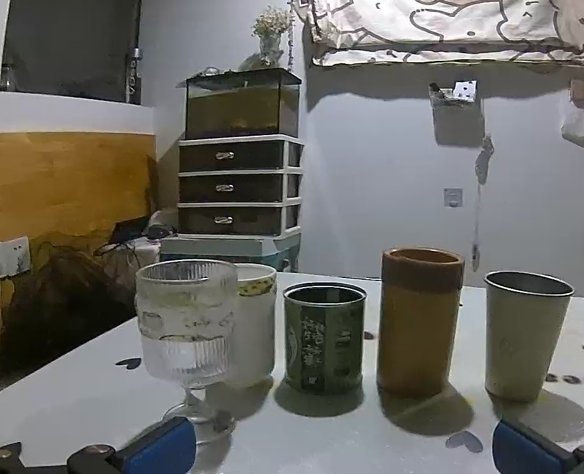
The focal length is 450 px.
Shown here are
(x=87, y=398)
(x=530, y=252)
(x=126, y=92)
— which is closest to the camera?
(x=87, y=398)

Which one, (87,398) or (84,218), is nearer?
(87,398)

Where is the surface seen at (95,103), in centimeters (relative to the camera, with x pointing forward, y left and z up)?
(126.9, 61.0, 43.2)

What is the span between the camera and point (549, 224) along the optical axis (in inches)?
46.51

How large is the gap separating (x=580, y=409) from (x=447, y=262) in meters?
0.18

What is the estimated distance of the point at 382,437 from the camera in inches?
11.82

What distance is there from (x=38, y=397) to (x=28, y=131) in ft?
2.98

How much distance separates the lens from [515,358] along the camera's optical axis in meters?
0.33

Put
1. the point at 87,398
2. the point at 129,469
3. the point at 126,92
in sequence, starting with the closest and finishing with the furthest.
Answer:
1. the point at 129,469
2. the point at 87,398
3. the point at 126,92

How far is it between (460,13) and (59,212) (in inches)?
49.54

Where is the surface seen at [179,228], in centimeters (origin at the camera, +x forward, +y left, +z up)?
(131.5, 33.4, 3.1)

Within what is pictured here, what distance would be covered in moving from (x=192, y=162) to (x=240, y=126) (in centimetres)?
16.9

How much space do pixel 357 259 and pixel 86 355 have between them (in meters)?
1.03

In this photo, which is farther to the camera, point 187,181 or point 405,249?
point 187,181

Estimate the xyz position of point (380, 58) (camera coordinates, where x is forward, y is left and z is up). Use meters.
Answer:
(1.247, -0.246, 0.536)

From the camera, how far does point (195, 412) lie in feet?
1.09

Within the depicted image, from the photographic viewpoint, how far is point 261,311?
1.216 feet

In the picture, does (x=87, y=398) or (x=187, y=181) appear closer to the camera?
(x=87, y=398)

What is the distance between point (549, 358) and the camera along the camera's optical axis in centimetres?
33.6

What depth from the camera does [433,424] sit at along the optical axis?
315mm

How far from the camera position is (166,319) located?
0.911ft

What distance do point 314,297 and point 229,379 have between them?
110mm

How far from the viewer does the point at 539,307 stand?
0.32 m
